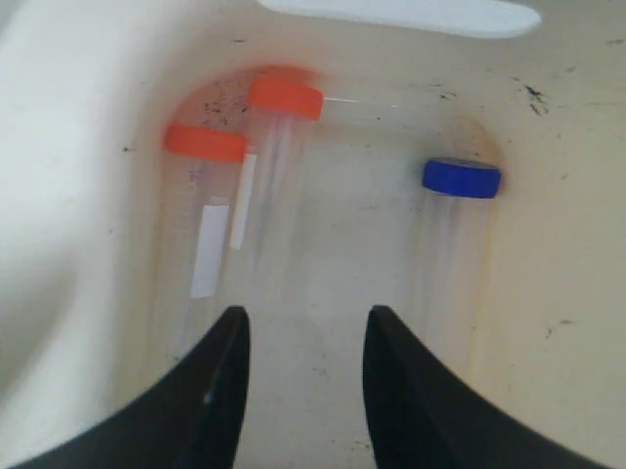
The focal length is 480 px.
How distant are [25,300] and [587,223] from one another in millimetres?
175

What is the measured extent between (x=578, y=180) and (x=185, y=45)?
0.474 ft

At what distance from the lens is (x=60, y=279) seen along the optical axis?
0.139m

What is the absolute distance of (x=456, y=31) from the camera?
0.486 feet

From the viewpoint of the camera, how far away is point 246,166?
0.237 metres

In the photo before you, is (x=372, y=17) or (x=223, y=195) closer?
(x=372, y=17)

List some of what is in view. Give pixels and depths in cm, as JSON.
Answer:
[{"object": "blue-capped tube", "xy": [463, 177], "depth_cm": 21.7}, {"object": "orange-capped tube", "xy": [204, 141], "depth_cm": 21.4}]

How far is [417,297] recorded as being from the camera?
0.250 metres

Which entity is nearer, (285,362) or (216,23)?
(216,23)

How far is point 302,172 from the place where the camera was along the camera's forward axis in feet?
0.783

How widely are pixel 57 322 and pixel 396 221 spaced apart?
0.520 ft

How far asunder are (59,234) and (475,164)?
177mm

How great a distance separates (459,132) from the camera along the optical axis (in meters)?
0.236

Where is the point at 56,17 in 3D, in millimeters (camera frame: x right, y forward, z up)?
(-52, 100, 40)

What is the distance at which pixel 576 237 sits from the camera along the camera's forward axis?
175 mm

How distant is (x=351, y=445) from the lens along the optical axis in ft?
0.847

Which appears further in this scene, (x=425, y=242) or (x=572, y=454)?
(x=425, y=242)

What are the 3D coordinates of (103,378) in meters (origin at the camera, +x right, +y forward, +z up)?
(-0.079, 0.186, -0.063)
